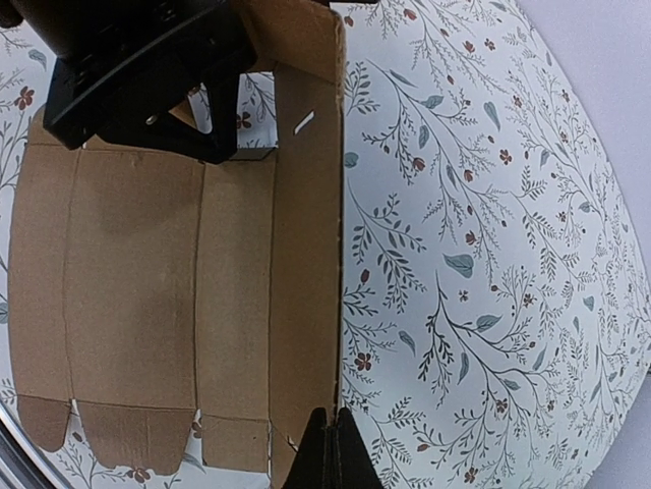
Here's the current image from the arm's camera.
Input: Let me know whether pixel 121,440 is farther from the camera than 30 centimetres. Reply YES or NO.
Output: NO
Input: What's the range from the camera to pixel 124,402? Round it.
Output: about 18 centimetres
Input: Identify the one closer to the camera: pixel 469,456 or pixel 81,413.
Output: pixel 81,413
